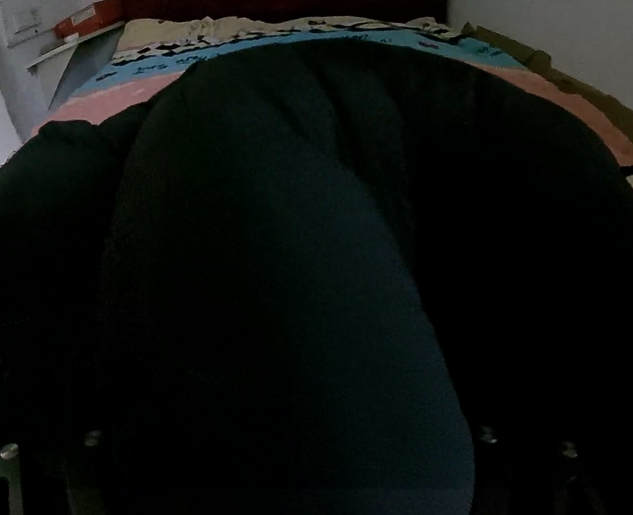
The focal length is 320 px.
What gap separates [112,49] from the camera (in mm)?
941

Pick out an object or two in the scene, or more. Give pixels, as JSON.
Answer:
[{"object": "orange box", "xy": [88, 20]}, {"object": "big black garment", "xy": [292, 246]}]

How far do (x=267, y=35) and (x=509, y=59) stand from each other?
0.824 meters

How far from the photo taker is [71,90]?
872 mm

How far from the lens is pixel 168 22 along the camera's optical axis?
0.945 m

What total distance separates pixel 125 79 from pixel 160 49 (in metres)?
0.288

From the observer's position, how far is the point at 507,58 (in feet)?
2.648

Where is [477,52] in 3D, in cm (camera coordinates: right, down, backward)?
(58.6, -73.9, -86.7)

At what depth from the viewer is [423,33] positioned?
0.966 metres

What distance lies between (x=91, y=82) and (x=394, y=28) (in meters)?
1.062

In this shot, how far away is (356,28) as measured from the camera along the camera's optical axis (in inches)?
36.88

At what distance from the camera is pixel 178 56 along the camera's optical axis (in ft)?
2.534

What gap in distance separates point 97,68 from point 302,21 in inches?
33.98

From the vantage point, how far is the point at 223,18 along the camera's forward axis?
3.280 ft

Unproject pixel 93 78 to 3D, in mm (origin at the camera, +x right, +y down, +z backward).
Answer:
(-720, -628, -753)
